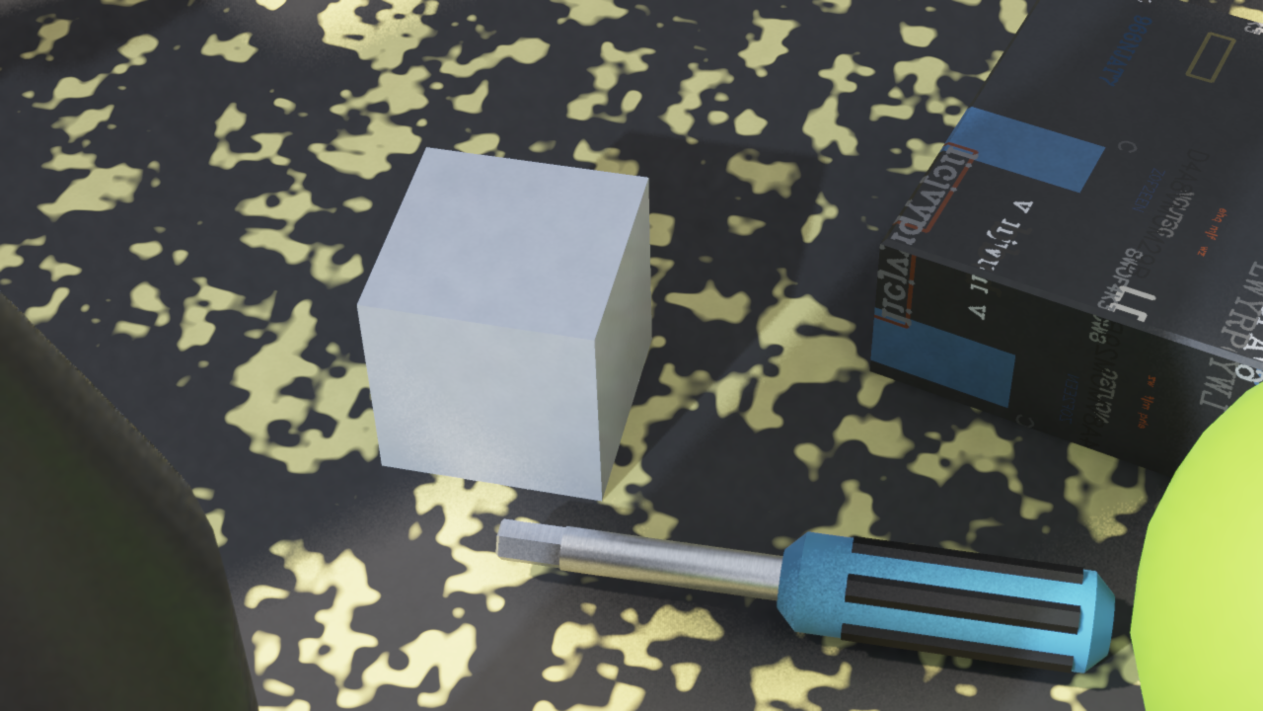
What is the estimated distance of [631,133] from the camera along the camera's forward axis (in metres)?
0.418

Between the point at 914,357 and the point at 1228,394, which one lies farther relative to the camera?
the point at 914,357

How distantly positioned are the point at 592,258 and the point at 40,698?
0.200 m

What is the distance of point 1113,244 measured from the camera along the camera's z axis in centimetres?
35.0

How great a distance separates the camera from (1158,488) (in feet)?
1.167

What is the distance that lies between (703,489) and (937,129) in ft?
0.322

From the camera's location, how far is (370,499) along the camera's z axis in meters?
0.358

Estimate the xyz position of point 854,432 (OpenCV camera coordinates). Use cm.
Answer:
(3.6, 1.3, 36.5)

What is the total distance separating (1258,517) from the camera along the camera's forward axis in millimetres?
269

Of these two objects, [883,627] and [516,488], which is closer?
[883,627]

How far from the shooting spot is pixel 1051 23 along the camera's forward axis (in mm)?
389

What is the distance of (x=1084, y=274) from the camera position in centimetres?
34.6

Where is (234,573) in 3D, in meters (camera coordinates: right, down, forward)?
(-0.062, 0.034, 0.348)

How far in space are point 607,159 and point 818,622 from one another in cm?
11.8

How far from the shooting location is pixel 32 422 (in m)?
0.149

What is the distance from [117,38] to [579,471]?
15.2cm

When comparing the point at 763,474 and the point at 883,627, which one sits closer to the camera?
the point at 883,627
